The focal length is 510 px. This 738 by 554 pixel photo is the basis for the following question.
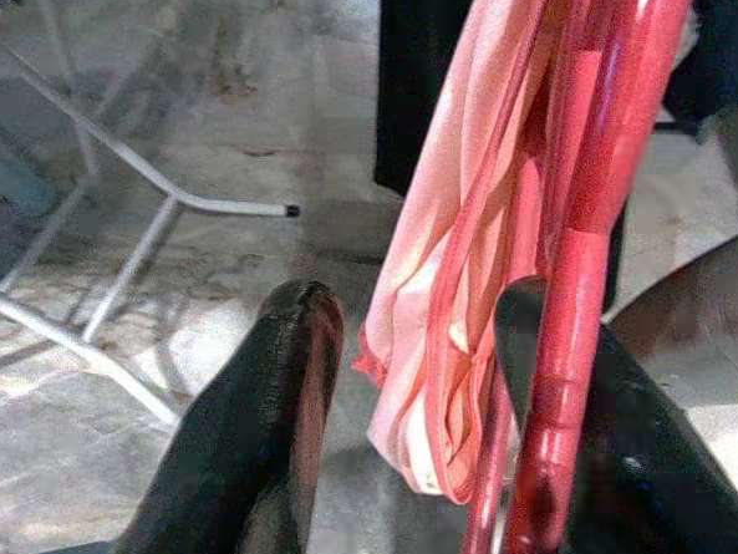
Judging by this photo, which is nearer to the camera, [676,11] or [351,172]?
[676,11]

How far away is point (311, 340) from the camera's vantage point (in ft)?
0.250

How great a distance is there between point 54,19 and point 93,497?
73.8 cm

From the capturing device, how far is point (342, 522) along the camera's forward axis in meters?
0.741

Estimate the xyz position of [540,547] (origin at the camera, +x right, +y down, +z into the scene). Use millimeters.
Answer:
(21, 33, 61)

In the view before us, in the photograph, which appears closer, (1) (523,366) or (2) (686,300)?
(1) (523,366)

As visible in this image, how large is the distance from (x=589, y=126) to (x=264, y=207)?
1006 millimetres

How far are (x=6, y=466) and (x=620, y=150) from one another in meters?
1.075

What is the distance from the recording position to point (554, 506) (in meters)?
0.060

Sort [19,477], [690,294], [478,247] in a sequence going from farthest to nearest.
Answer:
[19,477] → [690,294] → [478,247]

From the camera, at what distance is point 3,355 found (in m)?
0.980

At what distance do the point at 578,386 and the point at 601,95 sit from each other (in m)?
0.036

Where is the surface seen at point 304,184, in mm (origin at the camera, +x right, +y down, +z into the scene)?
(-141, -202, 1119)

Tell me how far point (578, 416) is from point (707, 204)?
3.611 ft

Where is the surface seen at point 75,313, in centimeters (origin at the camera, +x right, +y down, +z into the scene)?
(-57.4, 7.1, 100.5)

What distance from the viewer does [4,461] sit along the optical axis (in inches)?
34.12

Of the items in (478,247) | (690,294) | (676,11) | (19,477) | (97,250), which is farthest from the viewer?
(97,250)

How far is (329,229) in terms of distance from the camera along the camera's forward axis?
1037 mm

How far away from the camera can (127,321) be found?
97.9 cm

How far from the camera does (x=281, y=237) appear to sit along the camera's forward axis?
104.3 centimetres

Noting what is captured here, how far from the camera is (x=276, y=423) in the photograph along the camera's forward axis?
0.198ft

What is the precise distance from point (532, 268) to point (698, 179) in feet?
3.470

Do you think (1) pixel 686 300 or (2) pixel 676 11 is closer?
(2) pixel 676 11
